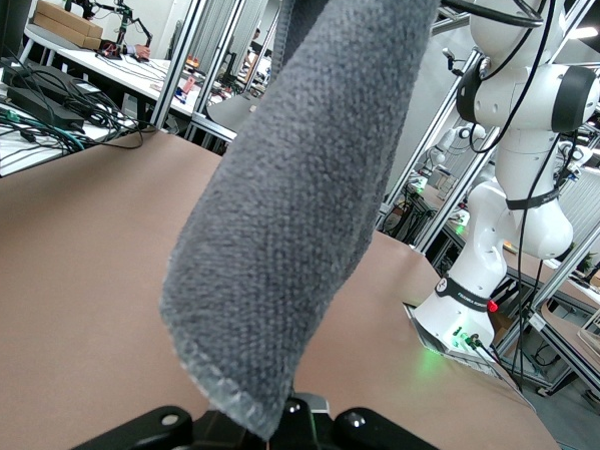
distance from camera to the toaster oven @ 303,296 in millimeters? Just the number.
no toaster oven visible

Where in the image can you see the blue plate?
blue plate not visible

Tell me the distance from the camera to the point at 217,198. In millimeters, please. Just the number.
86

i need the depth for the point at 184,340
In millimeters, please. Just the number.
79

Quick check: how far is the point at 38,444 from the grey cloth @ 296,215 in millimeters? Just the number.
422

